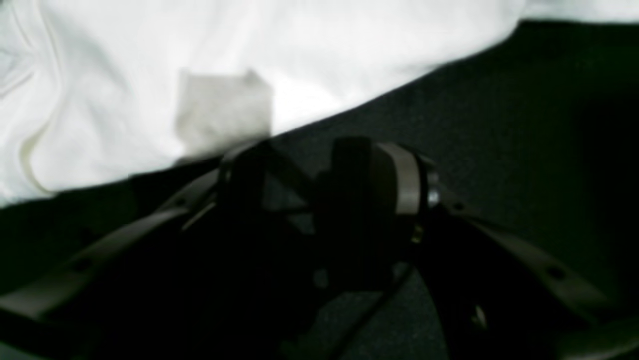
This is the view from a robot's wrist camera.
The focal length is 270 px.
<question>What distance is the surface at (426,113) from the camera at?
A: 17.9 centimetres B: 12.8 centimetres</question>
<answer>B: 12.8 centimetres</answer>
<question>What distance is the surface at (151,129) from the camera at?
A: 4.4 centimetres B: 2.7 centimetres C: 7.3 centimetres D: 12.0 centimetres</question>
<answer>D: 12.0 centimetres</answer>
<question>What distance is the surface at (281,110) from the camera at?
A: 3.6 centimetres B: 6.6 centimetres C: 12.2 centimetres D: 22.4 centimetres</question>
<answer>C: 12.2 centimetres</answer>
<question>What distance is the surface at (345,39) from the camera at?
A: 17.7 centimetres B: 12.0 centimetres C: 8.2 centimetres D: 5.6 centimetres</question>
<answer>B: 12.0 centimetres</answer>
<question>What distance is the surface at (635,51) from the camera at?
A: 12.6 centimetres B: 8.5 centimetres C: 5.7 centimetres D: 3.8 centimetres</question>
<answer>A: 12.6 centimetres</answer>
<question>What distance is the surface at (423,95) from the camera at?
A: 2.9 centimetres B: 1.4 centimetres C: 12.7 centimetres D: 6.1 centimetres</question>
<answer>C: 12.7 centimetres</answer>
